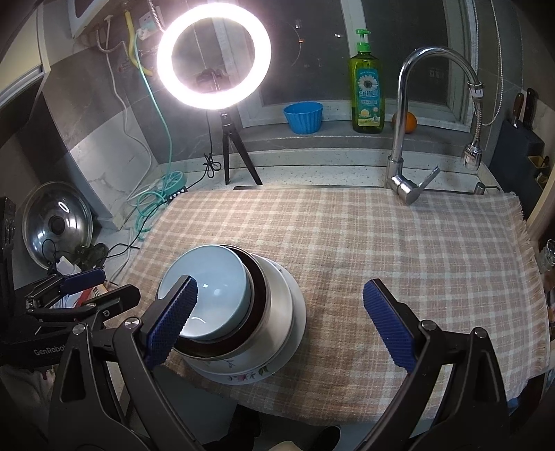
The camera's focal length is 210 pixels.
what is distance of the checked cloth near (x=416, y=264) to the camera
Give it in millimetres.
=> about 294 millimetres
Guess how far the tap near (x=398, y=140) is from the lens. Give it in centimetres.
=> about 34.2 centimetres
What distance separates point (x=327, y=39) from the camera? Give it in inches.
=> about 17.0 inches
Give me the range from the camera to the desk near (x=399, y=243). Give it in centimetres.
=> about 32.8 centimetres
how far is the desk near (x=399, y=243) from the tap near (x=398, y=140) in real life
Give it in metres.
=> about 0.194 metres
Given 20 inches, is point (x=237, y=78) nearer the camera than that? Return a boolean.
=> true
